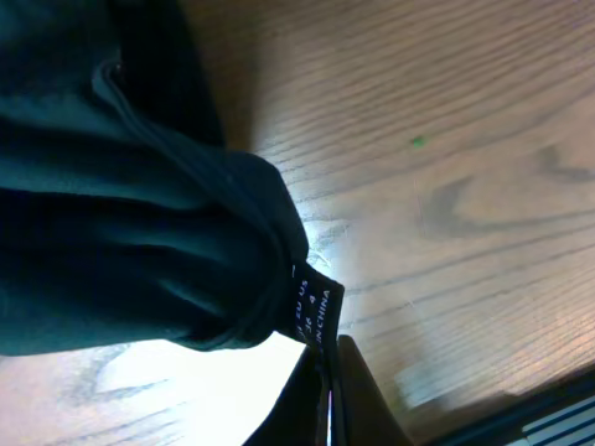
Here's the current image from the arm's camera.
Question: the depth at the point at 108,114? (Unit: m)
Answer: 0.178 m

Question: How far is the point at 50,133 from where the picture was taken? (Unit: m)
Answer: 0.178 m

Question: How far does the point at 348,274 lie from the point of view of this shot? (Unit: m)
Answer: 0.242 m

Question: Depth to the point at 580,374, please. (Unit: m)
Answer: 0.309 m

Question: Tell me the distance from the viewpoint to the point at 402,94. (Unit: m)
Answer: 0.207 m

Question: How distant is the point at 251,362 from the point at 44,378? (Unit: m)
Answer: 0.116 m

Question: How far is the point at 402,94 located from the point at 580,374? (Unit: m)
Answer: 0.281 m

